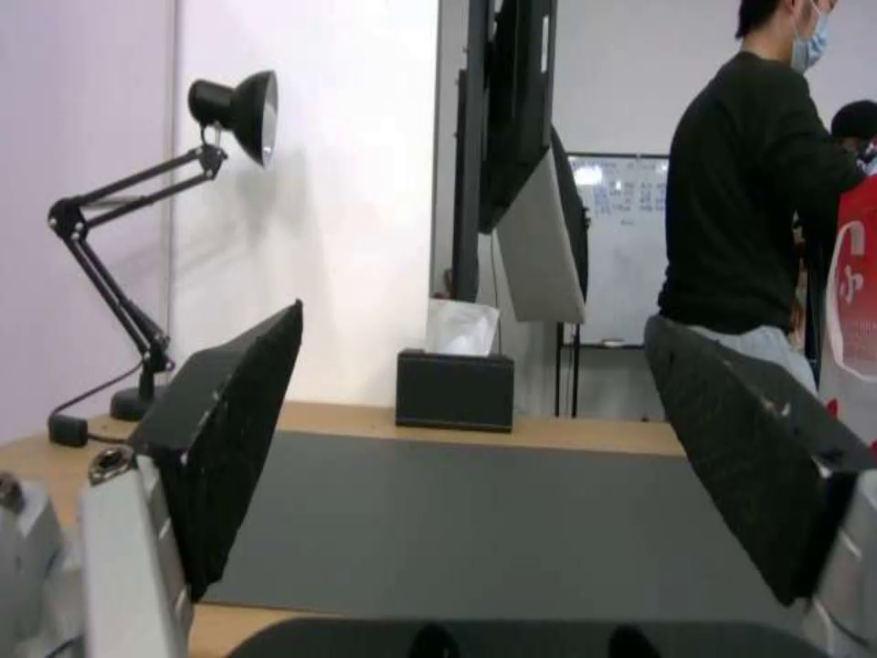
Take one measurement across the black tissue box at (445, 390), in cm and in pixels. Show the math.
Real size ≈ 19.6 cm
Endpoints: (396, 387), (512, 395)
Apparent size = sqrt((512 - 396)^2 + (395 - 387)^2) = 116 px
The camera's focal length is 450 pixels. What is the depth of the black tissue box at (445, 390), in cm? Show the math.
Distance = focal length * real size / apparent size = 450 * 19.6 / 116 = 76.0 cm
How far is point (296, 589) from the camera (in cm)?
30.3
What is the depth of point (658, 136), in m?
2.977
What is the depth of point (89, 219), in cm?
72.9
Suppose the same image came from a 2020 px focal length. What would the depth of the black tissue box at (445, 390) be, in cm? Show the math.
Distance = focal length * real size / apparent size = 2020 * 19.6 / 116 = 341.3 cm
